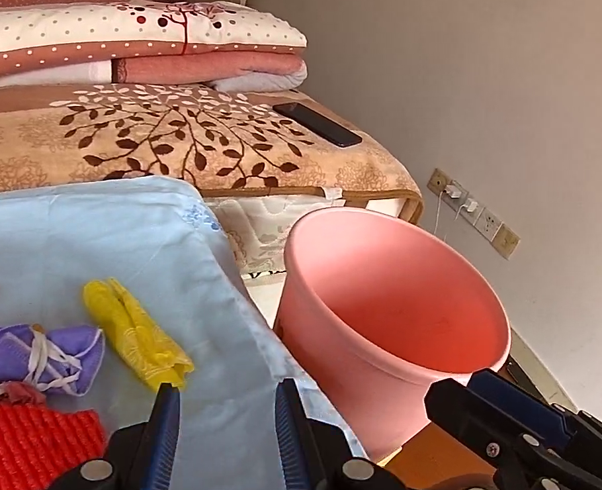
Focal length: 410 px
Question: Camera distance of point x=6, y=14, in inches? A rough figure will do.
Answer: 17 in

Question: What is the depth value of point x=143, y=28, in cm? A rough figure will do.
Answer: 54 cm

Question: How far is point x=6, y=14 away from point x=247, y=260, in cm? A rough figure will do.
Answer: 55 cm

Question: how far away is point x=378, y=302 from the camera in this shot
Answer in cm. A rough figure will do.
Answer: 47 cm

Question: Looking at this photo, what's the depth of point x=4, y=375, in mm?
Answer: 157 mm

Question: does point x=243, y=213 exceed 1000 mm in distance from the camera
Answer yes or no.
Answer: No

